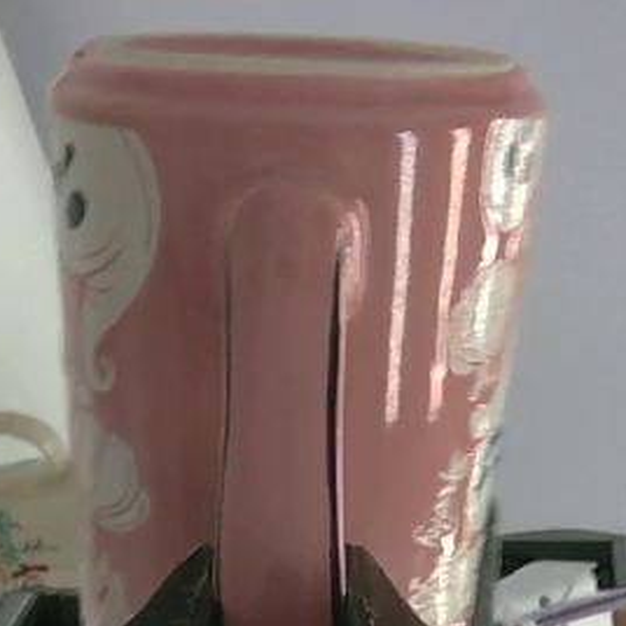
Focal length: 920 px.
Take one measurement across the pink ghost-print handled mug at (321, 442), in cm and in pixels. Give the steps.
Actual size: about 7.8 cm
Edge pixels: (73, 442), (494, 442)
Apparent size = 494 - 73 = 421 px
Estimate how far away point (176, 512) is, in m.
0.149
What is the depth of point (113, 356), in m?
0.143
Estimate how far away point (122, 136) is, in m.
0.130
